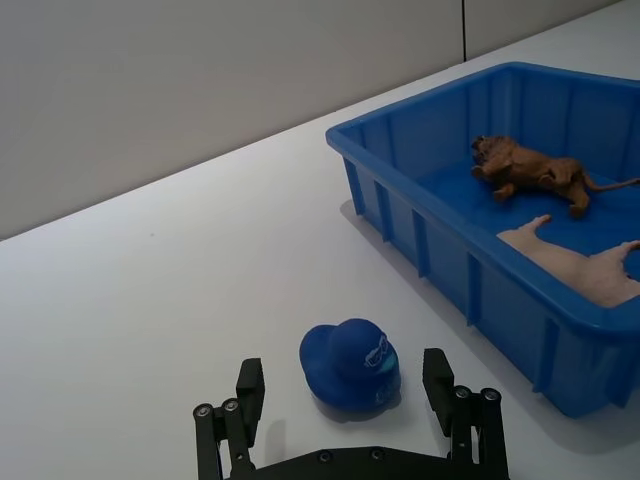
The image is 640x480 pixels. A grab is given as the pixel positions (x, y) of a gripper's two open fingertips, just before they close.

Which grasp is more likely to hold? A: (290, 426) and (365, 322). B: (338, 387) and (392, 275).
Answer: A

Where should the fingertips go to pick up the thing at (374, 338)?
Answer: [[286, 357], [411, 407]]

